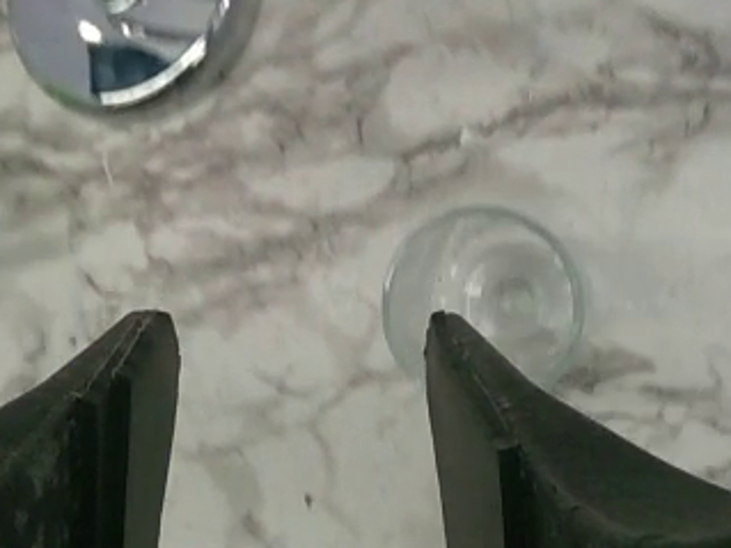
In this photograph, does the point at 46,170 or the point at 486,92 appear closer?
the point at 486,92

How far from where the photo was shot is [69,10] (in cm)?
46.1

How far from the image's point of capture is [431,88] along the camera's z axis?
0.424 metres

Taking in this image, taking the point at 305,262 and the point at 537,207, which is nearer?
the point at 537,207

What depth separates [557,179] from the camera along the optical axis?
0.406 m

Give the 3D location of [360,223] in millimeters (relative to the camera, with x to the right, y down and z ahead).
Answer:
(-2, -25, 433)

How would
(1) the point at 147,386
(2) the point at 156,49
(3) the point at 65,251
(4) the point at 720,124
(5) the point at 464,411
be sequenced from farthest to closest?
(3) the point at 65,251 > (2) the point at 156,49 > (4) the point at 720,124 > (1) the point at 147,386 > (5) the point at 464,411

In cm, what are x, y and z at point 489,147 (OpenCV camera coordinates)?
(5.7, -5.9, 41.6)

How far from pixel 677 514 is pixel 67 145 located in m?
0.463

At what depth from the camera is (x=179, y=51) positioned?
444mm

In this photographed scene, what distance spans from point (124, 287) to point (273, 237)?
0.088 metres

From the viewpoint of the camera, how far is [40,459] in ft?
0.281

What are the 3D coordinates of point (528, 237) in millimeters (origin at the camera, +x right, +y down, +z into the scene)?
(73, -17, 410)

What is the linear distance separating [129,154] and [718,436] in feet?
1.034

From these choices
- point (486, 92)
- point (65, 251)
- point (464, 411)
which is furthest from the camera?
point (65, 251)

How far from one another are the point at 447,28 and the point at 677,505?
376mm

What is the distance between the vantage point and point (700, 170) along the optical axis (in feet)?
1.276

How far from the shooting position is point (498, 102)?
0.415 m

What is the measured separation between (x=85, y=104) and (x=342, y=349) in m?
0.185

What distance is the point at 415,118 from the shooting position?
0.426 meters

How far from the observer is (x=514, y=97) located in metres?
0.413

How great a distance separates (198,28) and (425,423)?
222 mm
